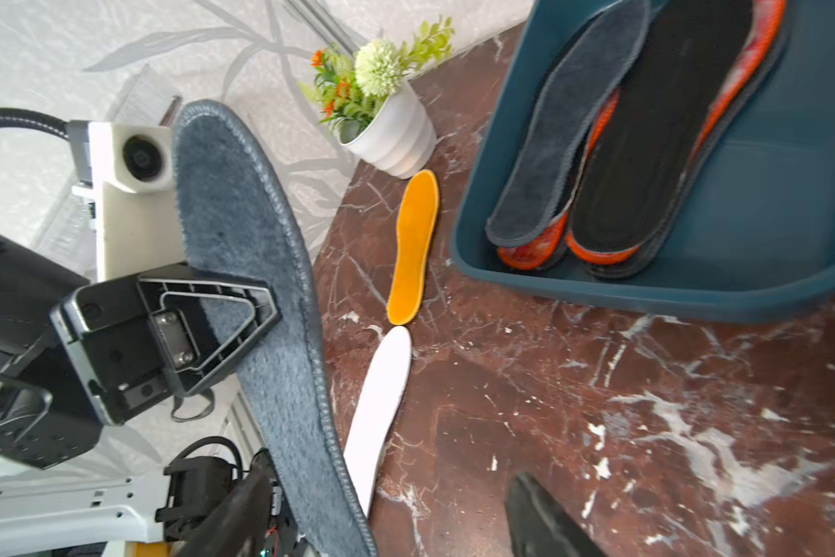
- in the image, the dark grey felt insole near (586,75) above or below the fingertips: above
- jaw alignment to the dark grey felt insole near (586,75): 7.4 inches to the right, 4.7 inches up
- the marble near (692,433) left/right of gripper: right
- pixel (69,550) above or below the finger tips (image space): below
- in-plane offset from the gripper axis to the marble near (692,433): 7.5 inches to the right, 3.1 inches down
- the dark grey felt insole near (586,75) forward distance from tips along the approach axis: 12.2 inches
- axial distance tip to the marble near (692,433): 3.5 inches
